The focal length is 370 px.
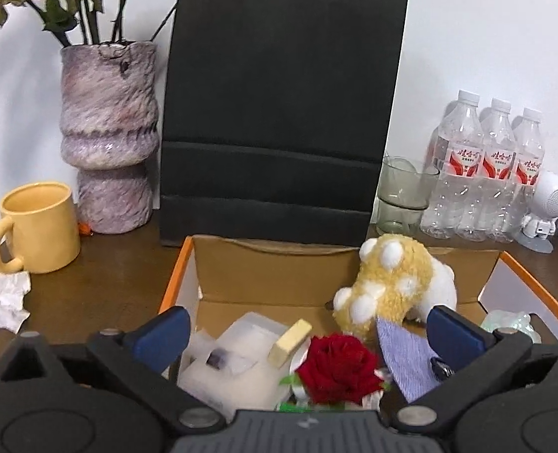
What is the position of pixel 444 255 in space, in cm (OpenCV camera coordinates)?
(16.8, 3.1, 35.4)

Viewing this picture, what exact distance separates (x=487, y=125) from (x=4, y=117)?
78.7 cm

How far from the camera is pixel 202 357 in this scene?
0.244 meters

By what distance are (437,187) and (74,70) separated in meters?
0.506

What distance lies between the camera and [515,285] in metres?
0.328

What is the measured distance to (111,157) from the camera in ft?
1.317

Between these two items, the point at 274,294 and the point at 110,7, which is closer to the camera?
the point at 274,294

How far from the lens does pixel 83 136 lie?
1.268 ft

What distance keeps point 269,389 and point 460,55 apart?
513 millimetres

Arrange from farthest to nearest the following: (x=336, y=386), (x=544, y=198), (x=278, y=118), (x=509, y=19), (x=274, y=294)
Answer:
1. (x=544, y=198)
2. (x=509, y=19)
3. (x=278, y=118)
4. (x=274, y=294)
5. (x=336, y=386)

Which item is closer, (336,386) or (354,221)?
(336,386)

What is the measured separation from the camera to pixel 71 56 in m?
0.347

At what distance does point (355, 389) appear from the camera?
0.715 ft

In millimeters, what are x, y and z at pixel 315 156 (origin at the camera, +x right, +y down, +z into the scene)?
(41, -80, 416)

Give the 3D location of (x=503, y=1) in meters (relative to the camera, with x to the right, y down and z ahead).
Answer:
(0.340, -0.349, 0.418)

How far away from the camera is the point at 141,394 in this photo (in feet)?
0.222

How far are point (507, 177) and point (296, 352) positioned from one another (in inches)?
17.74

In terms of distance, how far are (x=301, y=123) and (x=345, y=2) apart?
0.147 meters

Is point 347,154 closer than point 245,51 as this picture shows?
No

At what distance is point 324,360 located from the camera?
226 millimetres

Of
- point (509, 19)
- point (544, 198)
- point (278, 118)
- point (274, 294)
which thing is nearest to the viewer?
point (274, 294)

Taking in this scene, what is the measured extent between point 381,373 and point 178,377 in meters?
0.143

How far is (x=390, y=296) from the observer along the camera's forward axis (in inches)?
11.38
